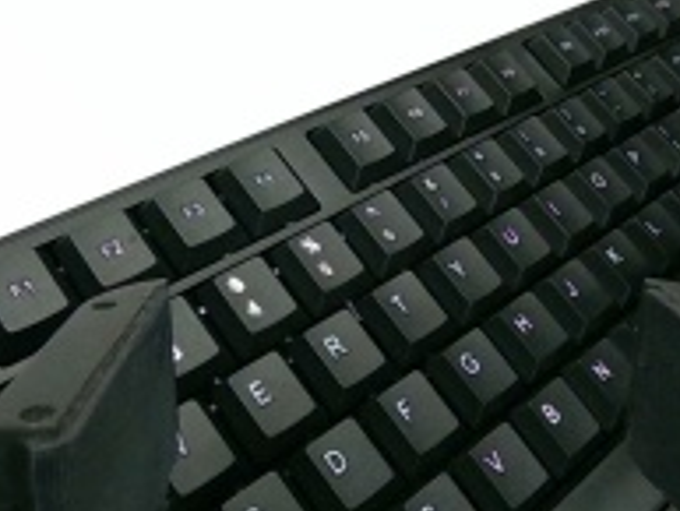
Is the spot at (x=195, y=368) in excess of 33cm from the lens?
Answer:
no
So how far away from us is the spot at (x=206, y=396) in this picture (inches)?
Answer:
Looks like 5.7in.
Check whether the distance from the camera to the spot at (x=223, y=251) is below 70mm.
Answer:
no
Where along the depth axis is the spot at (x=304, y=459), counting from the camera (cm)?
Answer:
Its depth is about 14.1cm.
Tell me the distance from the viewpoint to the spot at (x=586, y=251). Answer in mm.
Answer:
I'd estimate 192mm.
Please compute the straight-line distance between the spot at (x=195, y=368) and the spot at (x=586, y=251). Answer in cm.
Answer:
10.4cm
